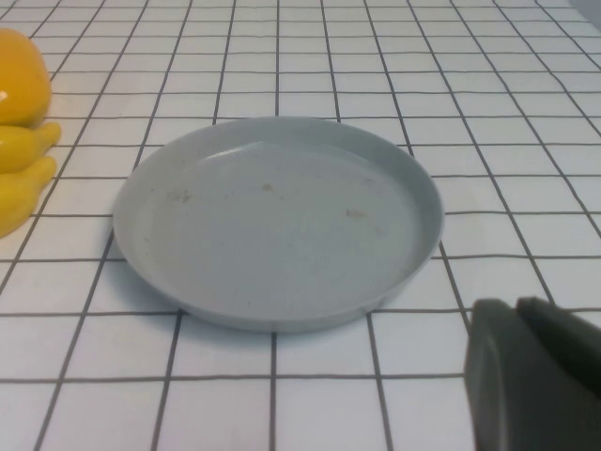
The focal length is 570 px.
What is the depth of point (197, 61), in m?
0.54
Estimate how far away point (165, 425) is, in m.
0.25
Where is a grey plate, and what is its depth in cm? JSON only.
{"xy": [283, 225], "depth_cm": 35.3}
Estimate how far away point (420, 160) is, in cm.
41.5
